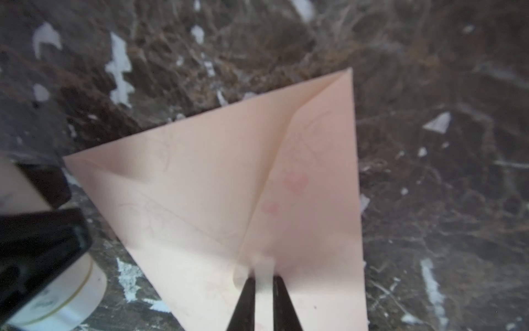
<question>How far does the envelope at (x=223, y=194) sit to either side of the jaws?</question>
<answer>1.5 cm left, roughly.</answer>
